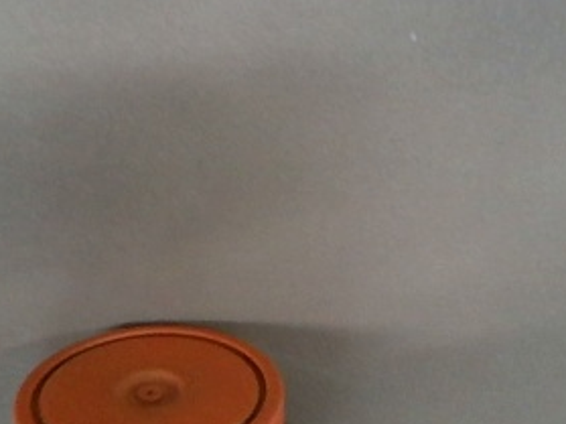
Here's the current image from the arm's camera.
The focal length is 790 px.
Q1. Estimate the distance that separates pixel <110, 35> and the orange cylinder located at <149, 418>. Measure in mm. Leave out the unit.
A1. 65

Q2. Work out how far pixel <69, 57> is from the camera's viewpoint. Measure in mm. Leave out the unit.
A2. 136

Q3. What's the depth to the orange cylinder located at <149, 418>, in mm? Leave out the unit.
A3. 126

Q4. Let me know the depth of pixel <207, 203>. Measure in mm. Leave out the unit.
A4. 146

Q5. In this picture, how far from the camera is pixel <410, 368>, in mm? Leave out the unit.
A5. 160

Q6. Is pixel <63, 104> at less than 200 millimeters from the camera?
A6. yes

